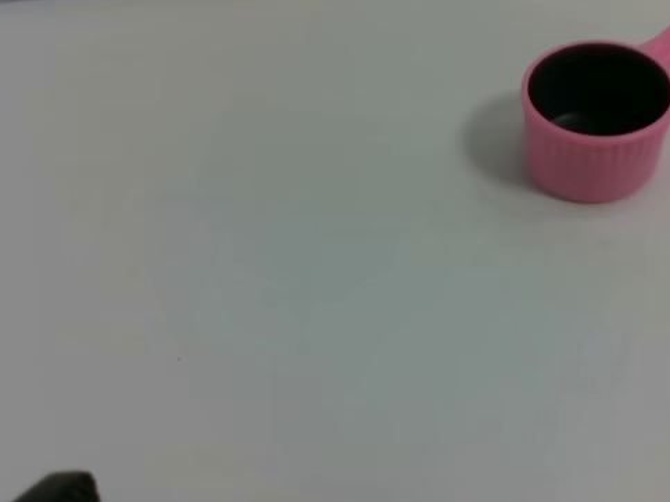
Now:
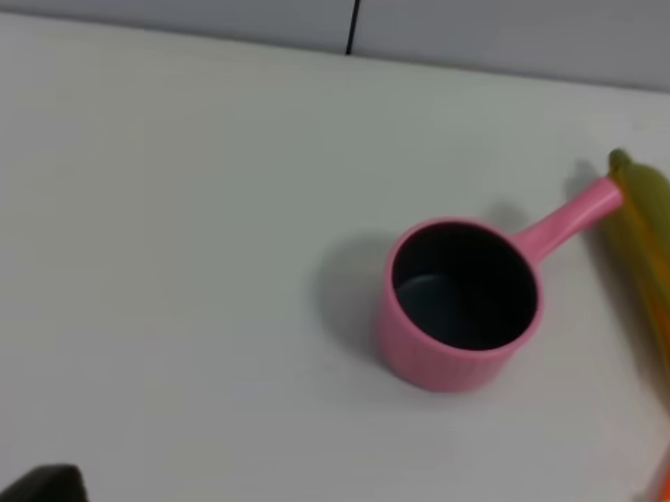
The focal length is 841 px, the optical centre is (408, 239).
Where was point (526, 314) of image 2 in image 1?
[664, 101]
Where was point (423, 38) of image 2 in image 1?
out of view
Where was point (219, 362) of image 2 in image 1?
[390, 203]
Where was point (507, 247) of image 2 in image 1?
[634, 55]
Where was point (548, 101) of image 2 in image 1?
out of view
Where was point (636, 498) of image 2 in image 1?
out of view
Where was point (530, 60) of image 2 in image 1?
out of view
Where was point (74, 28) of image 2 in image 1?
out of view
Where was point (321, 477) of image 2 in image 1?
[493, 275]
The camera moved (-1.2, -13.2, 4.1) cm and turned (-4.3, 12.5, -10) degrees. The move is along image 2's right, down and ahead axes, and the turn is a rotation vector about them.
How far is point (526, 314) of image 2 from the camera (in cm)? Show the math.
Same point in image 1: (664, 101)
Lens distortion: small
With the camera's turn undone = (664, 101) rotated by (4.3, -12.5, 10) degrees = (501, 73)
Disparity in y = 73 - 314 = -241 px
Pixels from centre = 73 - 239 = -166 px
Depth = (focal length × move down - pixels from centre × move ahead) / disparity = (841 × (-13.2) - (-166) × 4.1) / (-241) = (-11101.2 - (-680.6)) / (-241) = -10420.6 / (-241) = 43.2 cm
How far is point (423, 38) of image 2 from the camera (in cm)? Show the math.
Same point in image 1: out of view, so can't triangulate
Depth by eye ≈ 58.8 cm
